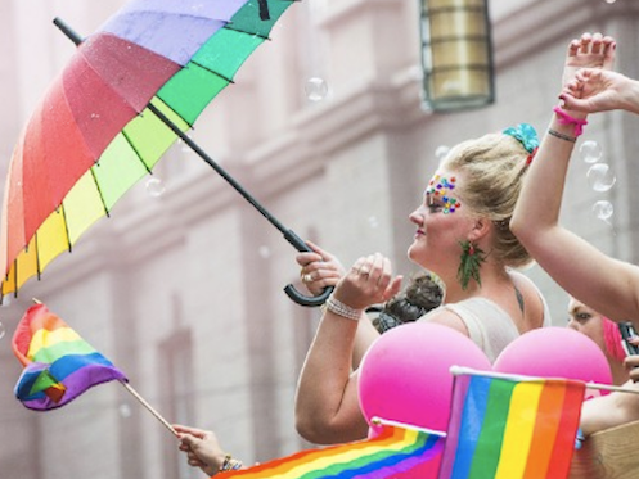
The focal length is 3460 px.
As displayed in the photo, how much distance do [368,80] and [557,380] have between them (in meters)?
19.4

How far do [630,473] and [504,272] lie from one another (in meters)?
1.96

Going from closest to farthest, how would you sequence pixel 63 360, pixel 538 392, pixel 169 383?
1. pixel 538 392
2. pixel 63 360
3. pixel 169 383

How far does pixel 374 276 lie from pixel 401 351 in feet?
2.08

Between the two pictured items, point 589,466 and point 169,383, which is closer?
point 589,466

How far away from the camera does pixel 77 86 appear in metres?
7.99

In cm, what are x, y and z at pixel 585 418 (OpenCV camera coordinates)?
(41, 28, 538)

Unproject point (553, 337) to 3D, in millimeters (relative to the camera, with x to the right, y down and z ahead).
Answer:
(403, 168, 5966)

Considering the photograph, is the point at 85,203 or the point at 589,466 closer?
the point at 589,466

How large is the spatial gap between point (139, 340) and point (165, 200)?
2.33 metres

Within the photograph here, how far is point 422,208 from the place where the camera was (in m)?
7.11

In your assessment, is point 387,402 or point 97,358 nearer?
point 387,402

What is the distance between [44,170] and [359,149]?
686 inches

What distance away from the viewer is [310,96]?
12736 millimetres

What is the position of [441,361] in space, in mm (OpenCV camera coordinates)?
(212, 212, 5999)

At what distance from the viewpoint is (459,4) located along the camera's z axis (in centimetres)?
1834

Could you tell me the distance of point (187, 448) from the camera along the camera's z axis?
25.5 ft

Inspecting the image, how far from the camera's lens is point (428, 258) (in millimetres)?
7088

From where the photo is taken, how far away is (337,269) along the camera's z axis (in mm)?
7433

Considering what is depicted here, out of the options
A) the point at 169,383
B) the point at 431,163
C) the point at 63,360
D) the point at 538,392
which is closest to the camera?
the point at 538,392

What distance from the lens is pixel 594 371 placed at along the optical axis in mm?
5990

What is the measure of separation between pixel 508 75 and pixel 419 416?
15.8 metres

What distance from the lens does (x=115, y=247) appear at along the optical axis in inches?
1306
